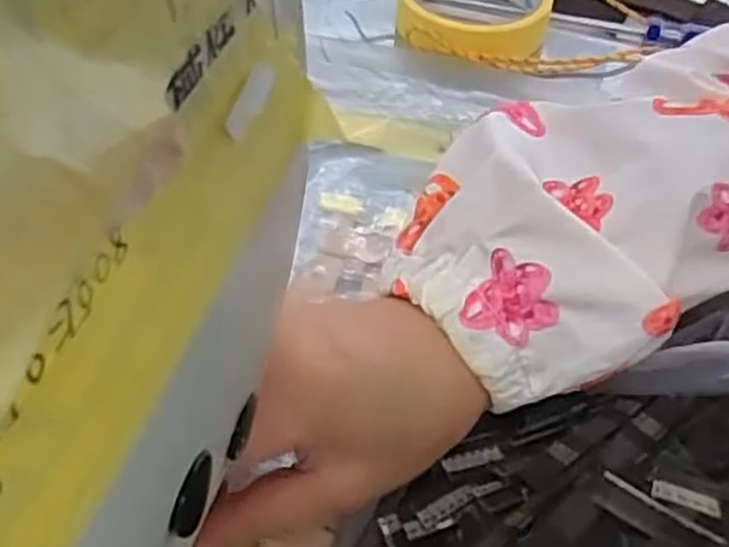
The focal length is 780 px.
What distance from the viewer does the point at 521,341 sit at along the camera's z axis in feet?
0.778

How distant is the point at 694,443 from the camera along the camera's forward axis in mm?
233

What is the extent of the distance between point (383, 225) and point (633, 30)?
243 mm

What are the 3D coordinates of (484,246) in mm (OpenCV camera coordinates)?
(38, -10, 243)

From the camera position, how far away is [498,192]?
243 mm

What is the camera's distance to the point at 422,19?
1.377 feet

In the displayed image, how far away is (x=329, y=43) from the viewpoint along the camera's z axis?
439mm

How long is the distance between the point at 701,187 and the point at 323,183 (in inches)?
6.77

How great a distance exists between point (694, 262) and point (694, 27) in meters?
0.271

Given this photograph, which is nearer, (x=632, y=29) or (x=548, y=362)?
(x=548, y=362)

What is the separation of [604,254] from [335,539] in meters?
0.119

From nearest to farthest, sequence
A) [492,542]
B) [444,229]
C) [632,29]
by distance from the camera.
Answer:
[492,542]
[444,229]
[632,29]

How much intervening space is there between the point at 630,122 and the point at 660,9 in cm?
27.9

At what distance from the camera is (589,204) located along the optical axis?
0.255 meters

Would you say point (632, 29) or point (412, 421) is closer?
point (412, 421)

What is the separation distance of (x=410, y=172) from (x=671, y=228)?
0.519 feet

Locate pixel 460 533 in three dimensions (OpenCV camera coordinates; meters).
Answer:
(0.029, 0.075, 0.242)

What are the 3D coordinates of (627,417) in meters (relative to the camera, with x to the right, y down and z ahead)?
(0.081, 0.043, 0.247)

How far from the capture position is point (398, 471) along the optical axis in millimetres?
234

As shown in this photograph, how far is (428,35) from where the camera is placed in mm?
418

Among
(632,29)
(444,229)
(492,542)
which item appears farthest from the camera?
(632,29)

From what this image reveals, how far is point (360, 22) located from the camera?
0.462 m
